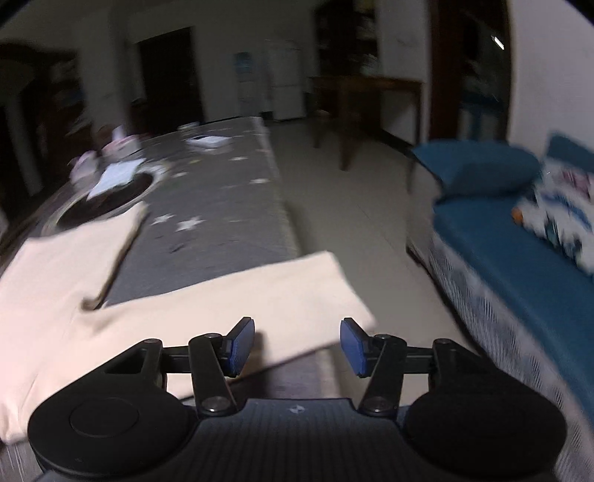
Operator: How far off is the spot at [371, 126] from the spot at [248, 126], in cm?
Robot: Roughly 265 cm.
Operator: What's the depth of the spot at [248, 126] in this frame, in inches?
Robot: It's roughly 29 in from the lens.
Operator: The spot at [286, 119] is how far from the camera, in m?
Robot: 4.16 m, roughly.
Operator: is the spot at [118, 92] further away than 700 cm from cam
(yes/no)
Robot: no
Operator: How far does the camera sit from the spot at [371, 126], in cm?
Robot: Depth: 290 cm.
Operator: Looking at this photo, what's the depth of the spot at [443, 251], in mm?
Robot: About 853 mm.
